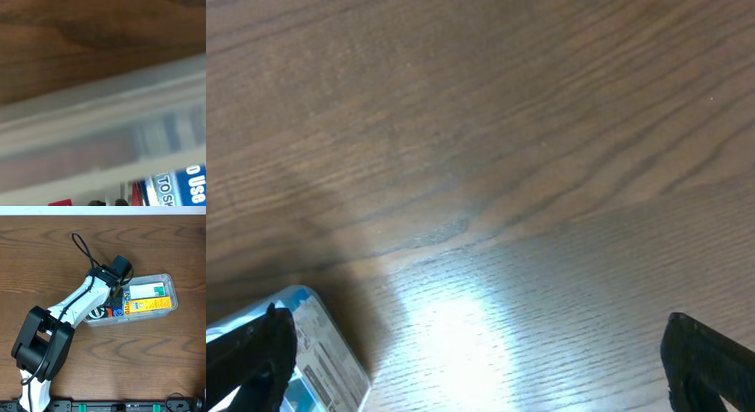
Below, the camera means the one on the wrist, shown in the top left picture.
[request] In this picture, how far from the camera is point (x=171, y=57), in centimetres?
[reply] 9.2 cm.
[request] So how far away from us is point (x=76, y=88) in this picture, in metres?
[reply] 0.095 m.
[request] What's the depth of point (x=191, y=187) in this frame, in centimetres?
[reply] 9.6 cm.
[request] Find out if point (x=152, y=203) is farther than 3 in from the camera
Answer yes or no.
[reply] Yes.
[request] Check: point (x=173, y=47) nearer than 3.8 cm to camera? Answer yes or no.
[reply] No.
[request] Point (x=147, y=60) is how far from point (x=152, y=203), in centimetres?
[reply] 5.0 cm.
